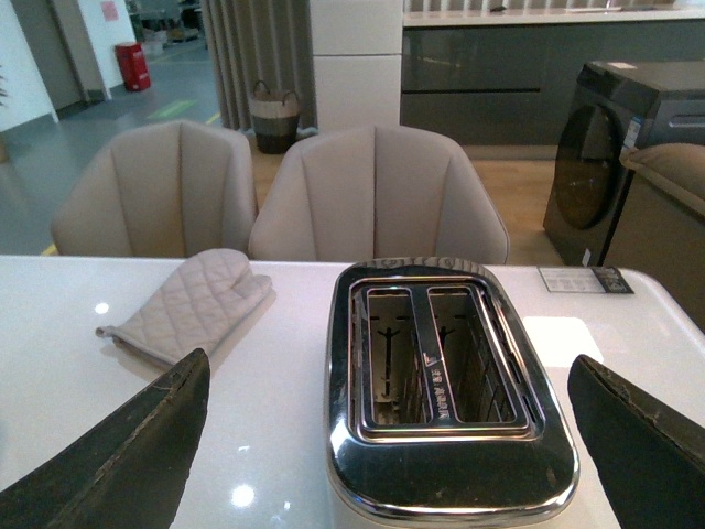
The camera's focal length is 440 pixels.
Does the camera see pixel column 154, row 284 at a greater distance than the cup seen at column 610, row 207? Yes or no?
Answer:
Not in the image.
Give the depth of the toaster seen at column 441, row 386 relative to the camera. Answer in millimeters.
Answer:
About 309 mm.
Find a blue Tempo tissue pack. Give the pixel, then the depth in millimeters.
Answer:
Not found.
